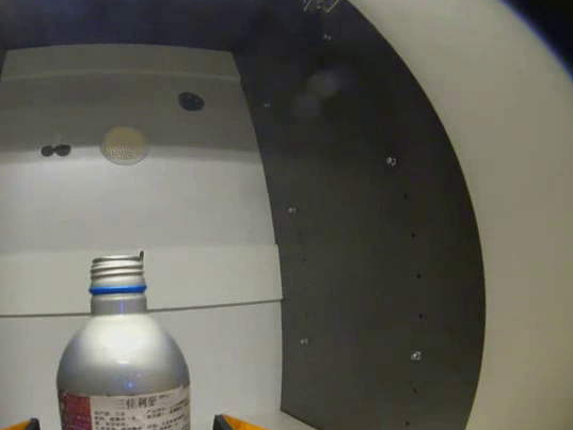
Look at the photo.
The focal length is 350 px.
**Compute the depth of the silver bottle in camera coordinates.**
Approx. 9.6 centimetres

